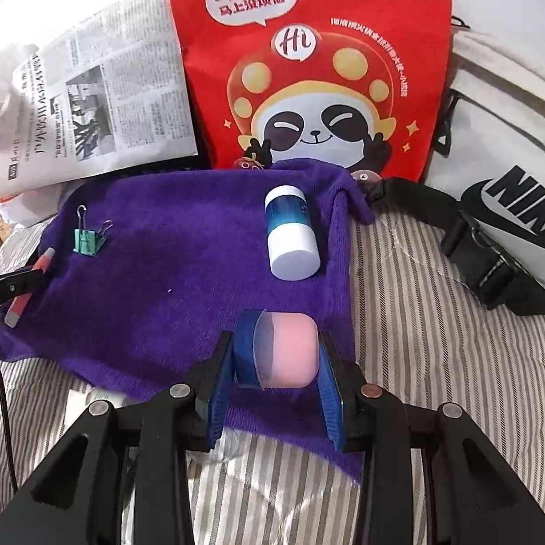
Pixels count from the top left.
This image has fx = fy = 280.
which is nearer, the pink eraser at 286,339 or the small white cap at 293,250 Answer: The closer one is the pink eraser.
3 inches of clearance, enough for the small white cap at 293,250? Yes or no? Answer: Yes.
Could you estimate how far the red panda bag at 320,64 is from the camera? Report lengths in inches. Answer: Around 6.9 inches.
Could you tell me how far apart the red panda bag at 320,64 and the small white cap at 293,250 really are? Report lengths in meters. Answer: The distance is about 0.155 meters.
